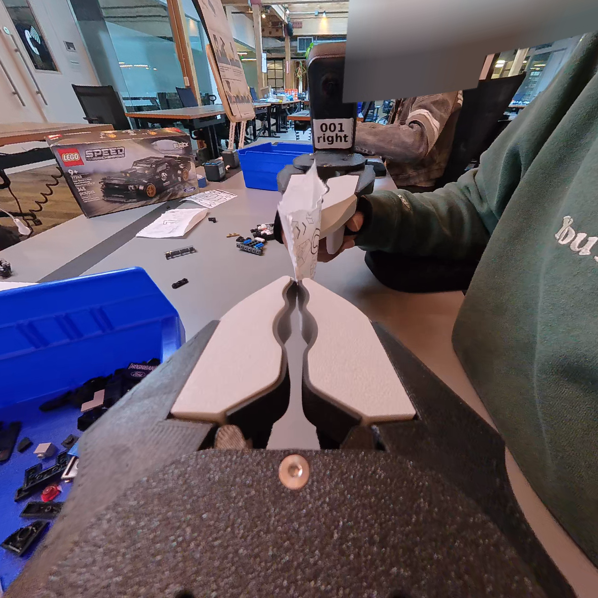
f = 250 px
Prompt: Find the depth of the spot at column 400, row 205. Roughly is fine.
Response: I'd say 32 centimeters.

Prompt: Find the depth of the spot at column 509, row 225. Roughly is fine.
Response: I'd say 24 centimeters.

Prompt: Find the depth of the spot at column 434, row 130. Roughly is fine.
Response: I'd say 80 centimeters.

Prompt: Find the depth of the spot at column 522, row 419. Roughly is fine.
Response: I'd say 19 centimeters.

